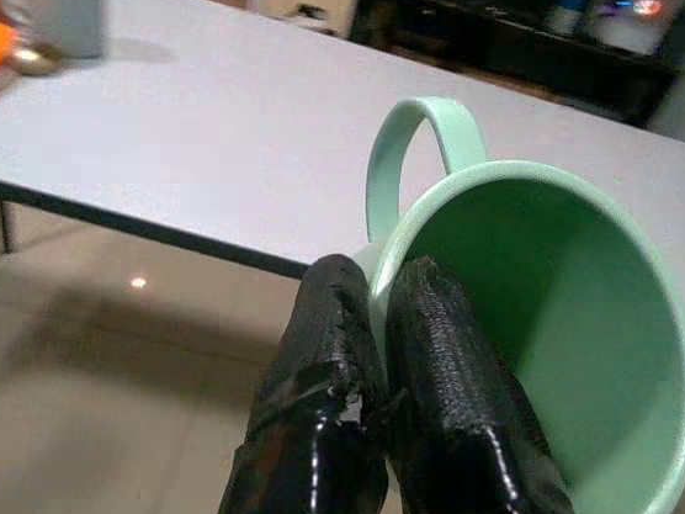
Depth to the spot at <43, 105>, please. Round it. Say it as you would aloud.

Forty-one centimetres.

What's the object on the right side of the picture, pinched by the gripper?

It's a pale green mug with a handle.

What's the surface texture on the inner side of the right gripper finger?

It has a fine, ribbed or woven-looking texture on black material.

Camera distance of the spot at <33, 123>? Round it. Say it as you would aloud.

Thirty-eight centimetres.

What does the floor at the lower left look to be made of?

Glossy tiles, likely ceramic

